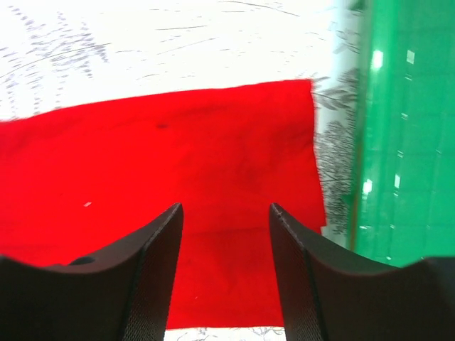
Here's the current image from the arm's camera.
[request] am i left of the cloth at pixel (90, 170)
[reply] Nope.
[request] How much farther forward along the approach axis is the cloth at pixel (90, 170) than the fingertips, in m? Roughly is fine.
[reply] 0.07 meters.
